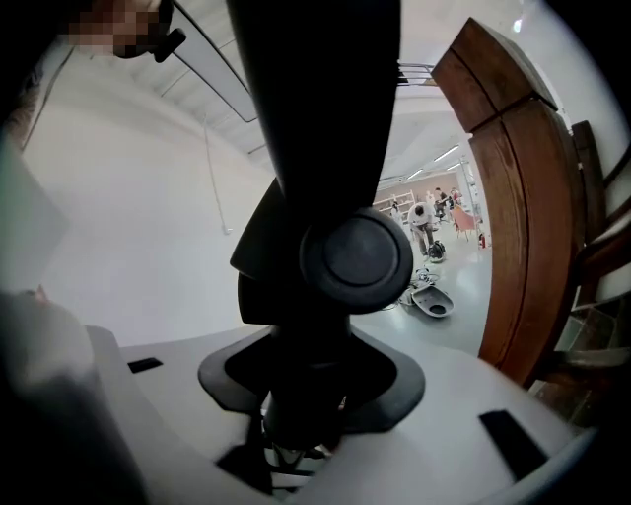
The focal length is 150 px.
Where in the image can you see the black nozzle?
[326, 119]

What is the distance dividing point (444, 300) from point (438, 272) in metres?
0.89

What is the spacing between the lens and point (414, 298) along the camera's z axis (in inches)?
52.79

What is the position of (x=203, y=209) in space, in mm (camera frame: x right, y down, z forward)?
(-921, -330, 1054)

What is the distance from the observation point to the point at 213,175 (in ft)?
4.07

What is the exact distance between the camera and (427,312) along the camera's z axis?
113.7 centimetres

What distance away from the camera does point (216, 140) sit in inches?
52.41

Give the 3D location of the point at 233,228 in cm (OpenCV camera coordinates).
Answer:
(-82.3, -21.3, 139.6)

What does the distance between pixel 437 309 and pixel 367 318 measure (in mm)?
714

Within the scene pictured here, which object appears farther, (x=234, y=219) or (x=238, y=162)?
(x=238, y=162)

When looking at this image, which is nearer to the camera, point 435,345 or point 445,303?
point 435,345

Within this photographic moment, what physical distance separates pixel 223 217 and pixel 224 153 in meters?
0.90

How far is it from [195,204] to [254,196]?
44.42 inches

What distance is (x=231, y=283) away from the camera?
1.16 meters

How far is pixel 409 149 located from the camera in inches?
115.27

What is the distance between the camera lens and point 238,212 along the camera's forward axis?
5.054 ft

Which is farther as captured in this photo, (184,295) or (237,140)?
(237,140)

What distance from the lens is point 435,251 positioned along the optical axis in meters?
2.57
